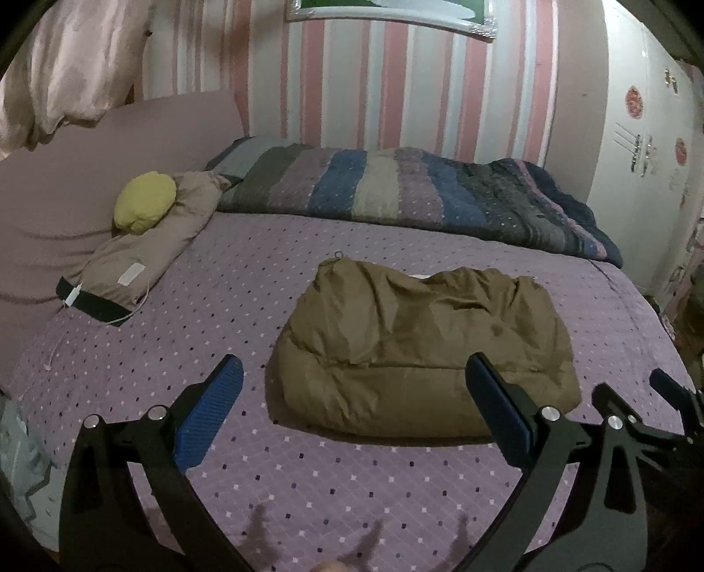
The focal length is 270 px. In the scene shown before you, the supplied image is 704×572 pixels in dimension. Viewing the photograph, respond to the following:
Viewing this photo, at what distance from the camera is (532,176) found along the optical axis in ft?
4.381

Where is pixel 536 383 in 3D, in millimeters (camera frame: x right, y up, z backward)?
(312, -157, -358)

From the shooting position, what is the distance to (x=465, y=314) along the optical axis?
407 mm

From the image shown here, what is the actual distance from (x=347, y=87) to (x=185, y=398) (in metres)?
1.856

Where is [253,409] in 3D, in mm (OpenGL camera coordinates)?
(-162, -201, -402)

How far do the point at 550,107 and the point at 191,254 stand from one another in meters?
2.238

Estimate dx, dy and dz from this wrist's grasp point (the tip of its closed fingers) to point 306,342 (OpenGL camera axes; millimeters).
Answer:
(-68, -49, -287)

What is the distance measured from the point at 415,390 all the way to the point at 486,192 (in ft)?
3.492

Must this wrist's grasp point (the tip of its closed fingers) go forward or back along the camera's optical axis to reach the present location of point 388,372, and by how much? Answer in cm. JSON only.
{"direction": "forward", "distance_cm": 24.3}

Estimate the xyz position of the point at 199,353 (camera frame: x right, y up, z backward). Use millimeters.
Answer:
(-305, -129, -481)

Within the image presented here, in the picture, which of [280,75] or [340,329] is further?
[280,75]

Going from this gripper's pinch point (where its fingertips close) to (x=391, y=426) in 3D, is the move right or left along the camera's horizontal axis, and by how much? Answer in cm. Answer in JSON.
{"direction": "right", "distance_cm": 5.8}

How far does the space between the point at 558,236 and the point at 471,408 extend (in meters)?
0.897

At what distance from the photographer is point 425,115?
1455 millimetres

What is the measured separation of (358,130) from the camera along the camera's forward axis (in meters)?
1.566

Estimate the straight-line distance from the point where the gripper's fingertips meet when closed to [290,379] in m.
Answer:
0.278

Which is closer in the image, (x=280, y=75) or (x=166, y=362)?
(x=166, y=362)

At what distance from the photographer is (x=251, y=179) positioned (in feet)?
3.260

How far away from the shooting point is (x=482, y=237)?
877 millimetres

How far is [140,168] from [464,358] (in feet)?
4.875

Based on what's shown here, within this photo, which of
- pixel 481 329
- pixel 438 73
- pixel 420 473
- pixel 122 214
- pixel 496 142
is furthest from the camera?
pixel 496 142

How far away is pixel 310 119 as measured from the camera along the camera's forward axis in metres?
1.556

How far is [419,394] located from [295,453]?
204mm

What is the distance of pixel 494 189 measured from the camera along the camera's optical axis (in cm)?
112.8

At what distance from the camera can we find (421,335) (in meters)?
0.394

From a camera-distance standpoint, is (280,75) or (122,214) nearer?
(122,214)

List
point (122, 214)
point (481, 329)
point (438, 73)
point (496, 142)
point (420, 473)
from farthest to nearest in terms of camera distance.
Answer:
point (496, 142)
point (438, 73)
point (122, 214)
point (481, 329)
point (420, 473)
